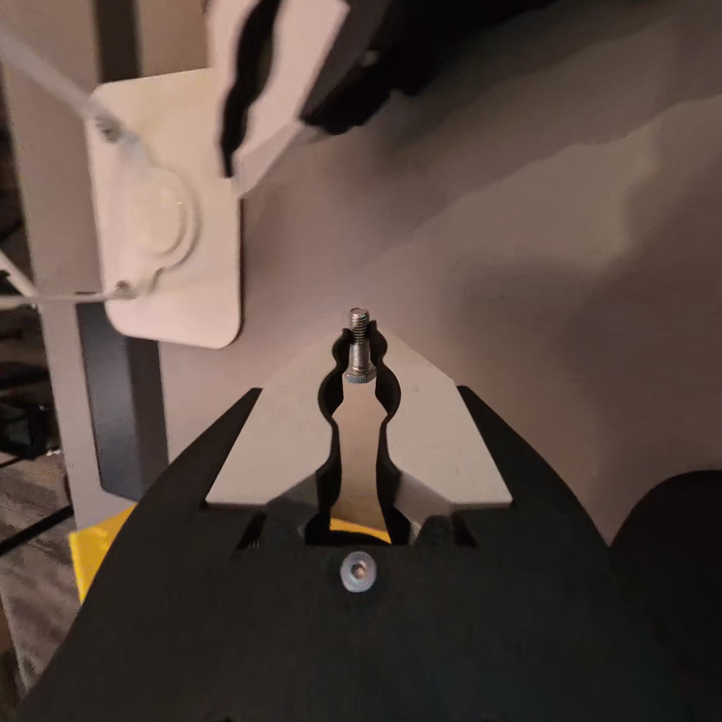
Query: Of point <254, 20> and point <360, 268>, which sits deeper in the scene?
[A] point <360, 268>
[B] point <254, 20>
Result: A
Query: closer to camera: point <85, 32> or the bolt at <358, 348>?
[A] point <85, 32>
[B] the bolt at <358, 348>
Result: B
Query: At what distance from the camera does point <719, 201> appear?
[A] 17.3 centimetres
[B] 8.4 centimetres
[C] 35.8 centimetres
[D] 74.1 centimetres
Result: A
Query: Between point <719, 201> and the bolt at <358, 348>, what's the distance?
[A] 12.1 centimetres
[B] 22.5 centimetres
Result: B
Query: Between point <616, 439> and point <117, 20>, which is at greater depth?
[A] point <616, 439>
[B] point <117, 20>
Result: B
Query: Give me the range from the camera to point <291, 41>.
[A] 12.5 centimetres
[B] 8.3 centimetres
Result: A
Query: What distance separates point <291, 41> from point <117, 20>?
[A] 27.8 centimetres
[B] 43.7 centimetres
[C] 68.6 centimetres
Result: A
